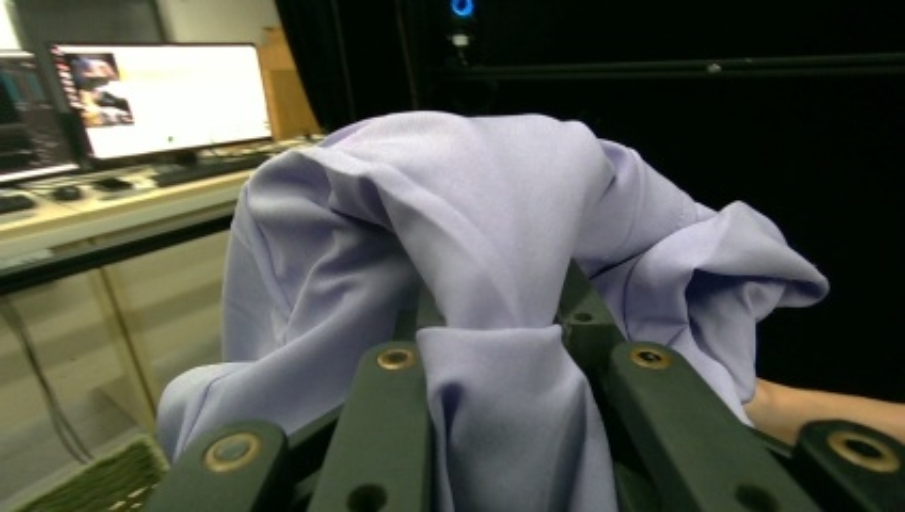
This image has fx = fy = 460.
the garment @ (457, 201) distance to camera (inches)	3.6
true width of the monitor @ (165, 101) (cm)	36.5
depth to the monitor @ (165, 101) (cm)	155.9
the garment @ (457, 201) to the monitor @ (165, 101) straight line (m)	1.834
